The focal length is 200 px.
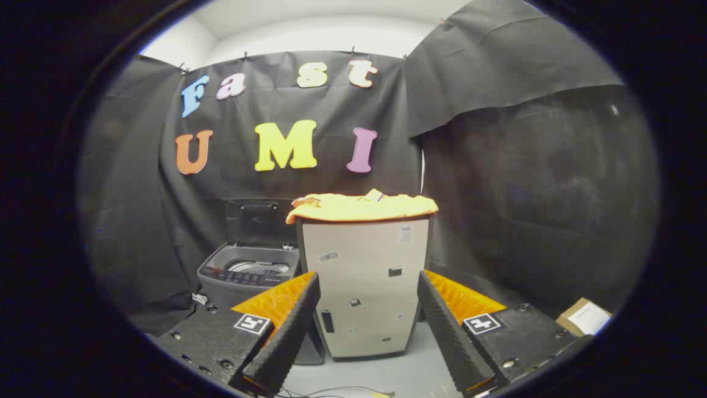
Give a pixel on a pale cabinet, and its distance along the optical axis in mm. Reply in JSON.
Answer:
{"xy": [366, 286], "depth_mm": 550}

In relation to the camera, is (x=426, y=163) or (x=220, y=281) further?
(x=426, y=163)

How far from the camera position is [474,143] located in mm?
634

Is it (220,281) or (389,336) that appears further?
(389,336)

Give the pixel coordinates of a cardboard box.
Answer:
(583,317)

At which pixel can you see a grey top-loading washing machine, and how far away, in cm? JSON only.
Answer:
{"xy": [247, 274], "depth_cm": 55.9}

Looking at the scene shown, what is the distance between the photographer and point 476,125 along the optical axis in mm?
594

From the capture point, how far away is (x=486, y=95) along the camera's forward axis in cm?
45.5

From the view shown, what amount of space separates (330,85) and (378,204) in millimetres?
940

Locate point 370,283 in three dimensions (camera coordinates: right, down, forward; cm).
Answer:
(4.8, 29.5, 54.8)

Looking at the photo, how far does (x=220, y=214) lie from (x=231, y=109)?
0.76 meters

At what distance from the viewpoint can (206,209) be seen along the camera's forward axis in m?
1.01

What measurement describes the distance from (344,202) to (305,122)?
69.8 centimetres

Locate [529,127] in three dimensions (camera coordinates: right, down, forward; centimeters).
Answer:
(51.9, -24.7, 36.1)

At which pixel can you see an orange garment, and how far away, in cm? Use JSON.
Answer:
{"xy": [361, 208], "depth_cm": 53.5}

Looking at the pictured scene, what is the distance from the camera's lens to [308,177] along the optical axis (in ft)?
3.58

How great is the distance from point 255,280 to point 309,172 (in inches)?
28.71

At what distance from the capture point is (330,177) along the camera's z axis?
1.11 meters

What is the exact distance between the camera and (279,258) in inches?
30.20

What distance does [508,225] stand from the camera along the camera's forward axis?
519mm

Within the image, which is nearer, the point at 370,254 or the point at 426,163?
the point at 370,254
